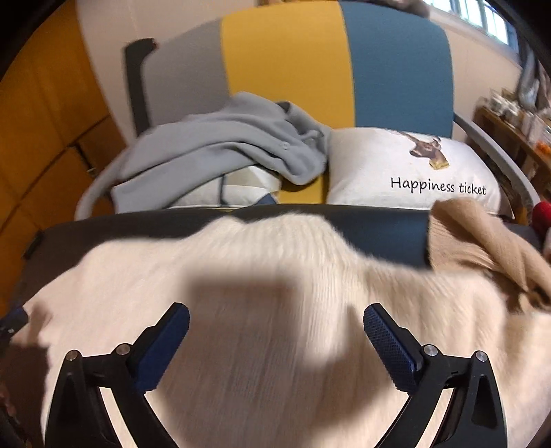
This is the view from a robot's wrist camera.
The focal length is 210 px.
- distance from camera to the spot at pixel column 335, row 97 (meters): 0.50
- range to the spot at pixel column 334, row 373 (meters): 0.10
- camera range to the spot at pixel column 245, row 393 (meters): 0.10
- farther item, the spot at pixel column 132, row 360 vs the spot at pixel column 226, row 398: spot at pixel column 226, row 398
- farthest of the spot at pixel column 376, row 187 and the spot at pixel column 393, row 113: spot at pixel column 393, row 113
